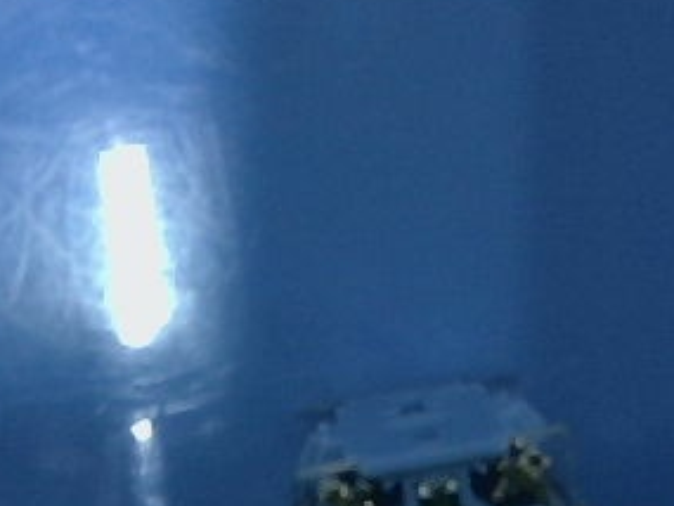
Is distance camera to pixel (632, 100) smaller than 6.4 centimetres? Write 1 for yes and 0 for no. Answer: 0
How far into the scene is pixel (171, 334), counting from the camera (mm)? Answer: The camera is 149 millimetres from pixel (171, 334).
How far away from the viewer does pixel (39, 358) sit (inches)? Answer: The camera is 5.8 inches from pixel (39, 358).
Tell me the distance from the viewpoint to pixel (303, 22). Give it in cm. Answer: Around 14.2 centimetres.
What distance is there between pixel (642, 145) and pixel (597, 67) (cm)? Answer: Roughly 1.2 centimetres in a straight line.
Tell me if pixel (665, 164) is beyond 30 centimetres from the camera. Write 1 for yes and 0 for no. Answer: 0
